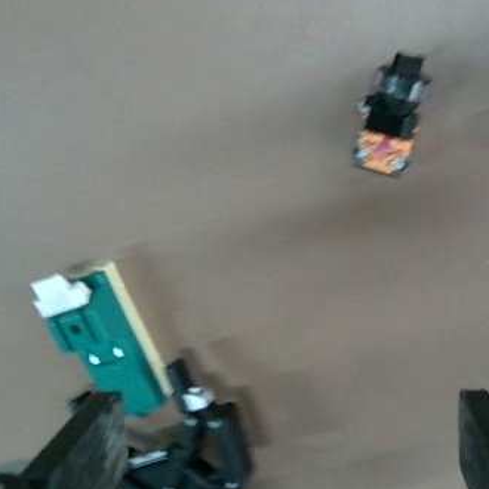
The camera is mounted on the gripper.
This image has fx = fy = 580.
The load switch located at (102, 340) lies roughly 0.302 m from the fingertips.
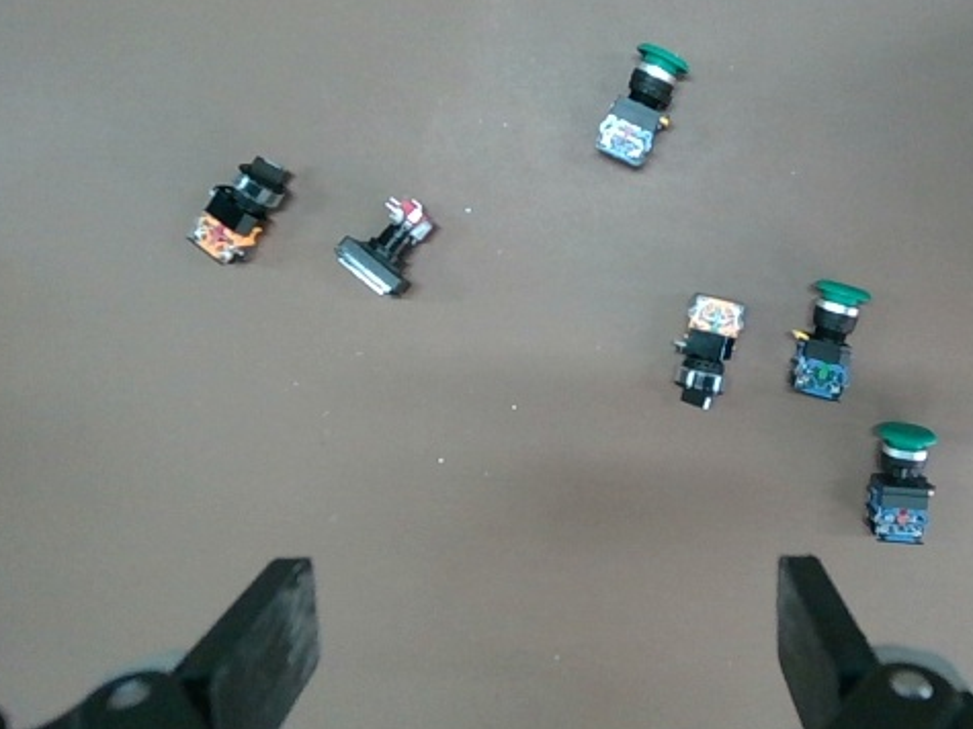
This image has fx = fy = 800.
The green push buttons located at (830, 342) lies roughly 0.408 m from the fingertips.
